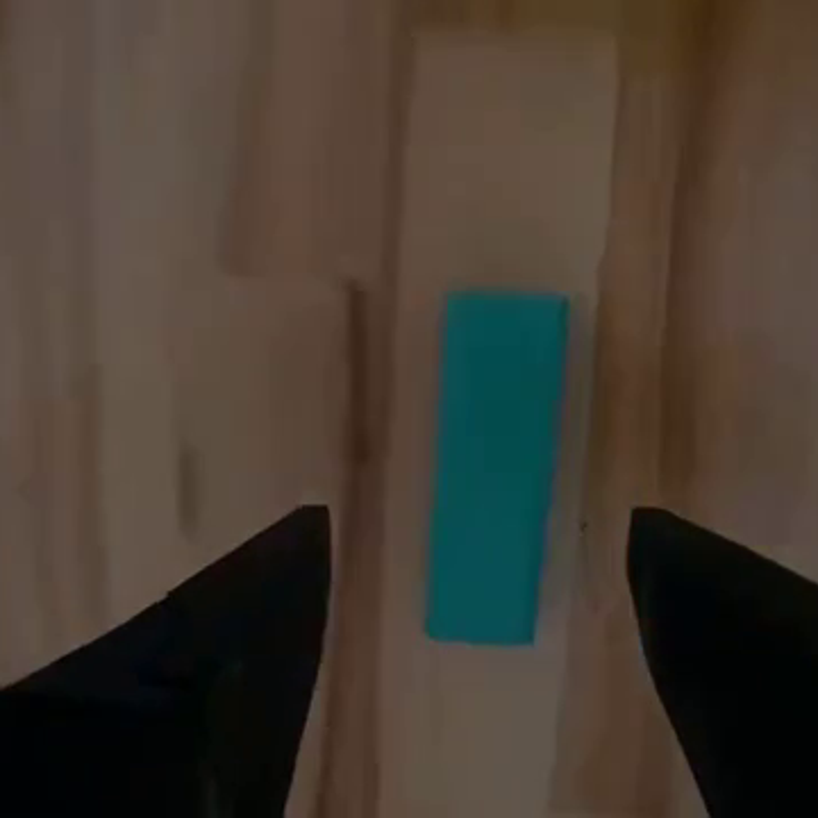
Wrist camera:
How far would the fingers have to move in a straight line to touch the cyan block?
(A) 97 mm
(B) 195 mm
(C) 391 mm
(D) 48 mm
D
